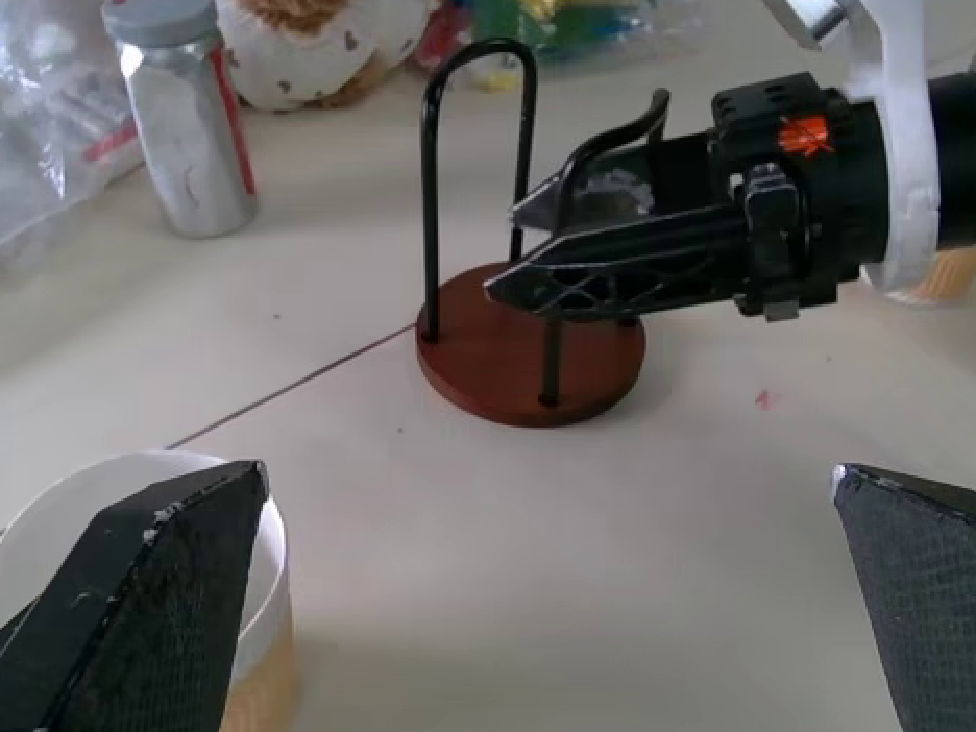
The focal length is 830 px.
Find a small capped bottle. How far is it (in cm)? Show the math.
Location: (182, 111)
Edges: (135, 122), (234, 98)
Size in pixels = sqrt((234 - 135)^2 + (122 - 98)^2) = 102 px
True size ≈ 4.7 cm
Depth = focal length * true size / size in pixels = 830 * 4.7 / 102 = 38.2 cm
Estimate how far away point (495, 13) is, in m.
0.518
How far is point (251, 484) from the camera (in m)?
0.099
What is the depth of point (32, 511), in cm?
21.3
